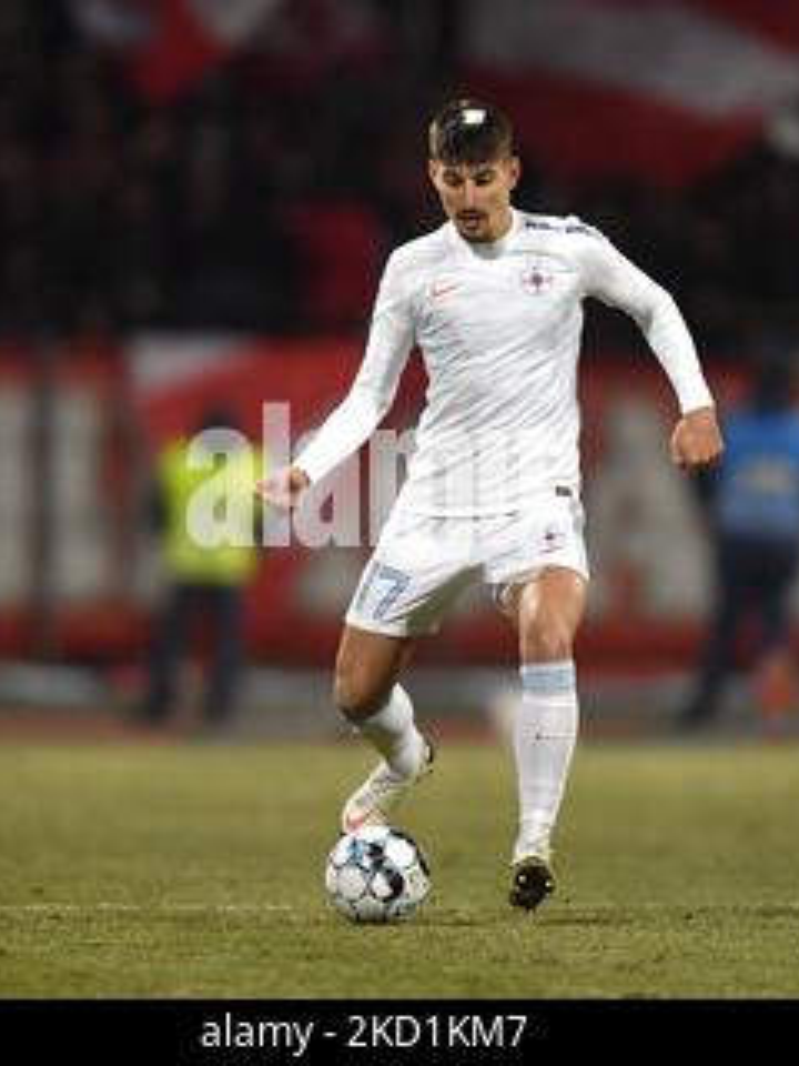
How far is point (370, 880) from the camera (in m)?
11.500
